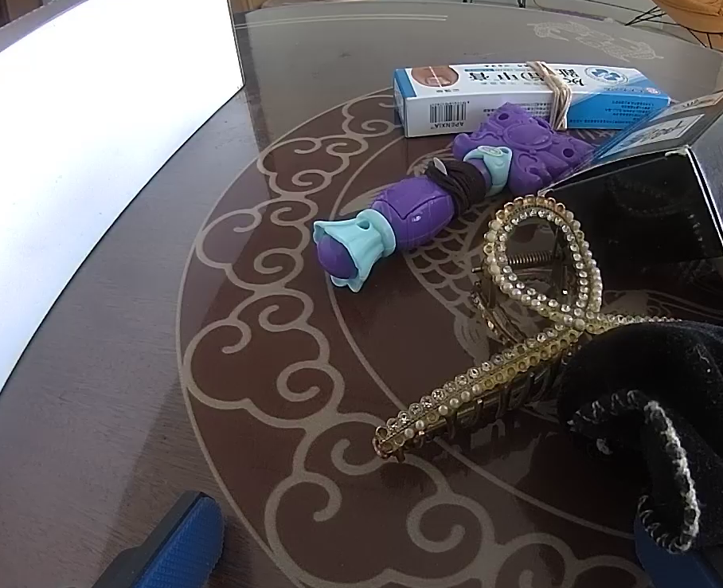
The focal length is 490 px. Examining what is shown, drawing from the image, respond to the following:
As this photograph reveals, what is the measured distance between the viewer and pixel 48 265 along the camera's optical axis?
0.17m

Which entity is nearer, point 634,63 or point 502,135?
point 502,135

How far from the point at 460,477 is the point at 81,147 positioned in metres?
0.19

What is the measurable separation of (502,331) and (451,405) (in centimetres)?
3.4

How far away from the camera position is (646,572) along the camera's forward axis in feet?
0.28

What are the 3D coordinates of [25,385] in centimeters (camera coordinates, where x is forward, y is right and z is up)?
(14.7, -12.4, -2.8)

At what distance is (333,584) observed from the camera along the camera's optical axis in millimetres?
95

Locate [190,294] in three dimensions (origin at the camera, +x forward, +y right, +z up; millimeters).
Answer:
(164, -59, 1)

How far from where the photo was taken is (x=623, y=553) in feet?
0.29

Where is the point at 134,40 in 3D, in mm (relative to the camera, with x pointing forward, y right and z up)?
(185, -105, 117)

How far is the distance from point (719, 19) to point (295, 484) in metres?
1.91

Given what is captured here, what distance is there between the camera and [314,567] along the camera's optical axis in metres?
0.10

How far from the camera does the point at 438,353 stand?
13.4 cm

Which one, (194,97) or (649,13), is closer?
(194,97)

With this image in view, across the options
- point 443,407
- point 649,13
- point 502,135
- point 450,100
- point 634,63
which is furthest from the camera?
point 649,13

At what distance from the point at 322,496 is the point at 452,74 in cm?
19.5

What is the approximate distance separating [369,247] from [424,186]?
2.8 cm

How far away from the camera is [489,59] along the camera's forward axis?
29.4cm

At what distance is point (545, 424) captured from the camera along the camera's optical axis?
0.377 ft

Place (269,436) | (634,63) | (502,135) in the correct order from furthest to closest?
(634,63) > (502,135) > (269,436)

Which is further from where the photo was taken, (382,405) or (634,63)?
(634,63)

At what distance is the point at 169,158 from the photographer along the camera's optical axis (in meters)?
0.23

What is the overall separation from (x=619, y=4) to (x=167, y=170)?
2.60m
